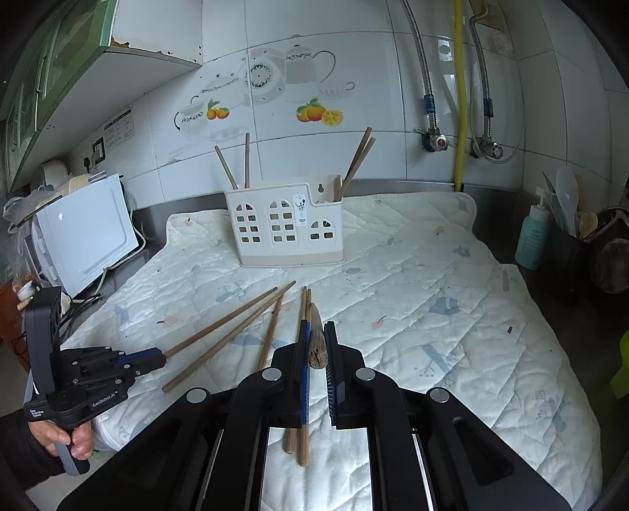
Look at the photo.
Pick the nearer of the surface at x=435, y=254 and the white quilted cloth near x=413, y=314.
The white quilted cloth near x=413, y=314.

What is the depth value of the surface at x=450, y=105?
37.6 centimetres.

Depth estimate for the surface at x=189, y=212, please.
57.4 centimetres.

Give the depth of the surface at x=335, y=433 relative to the camera.
16.6 centimetres.

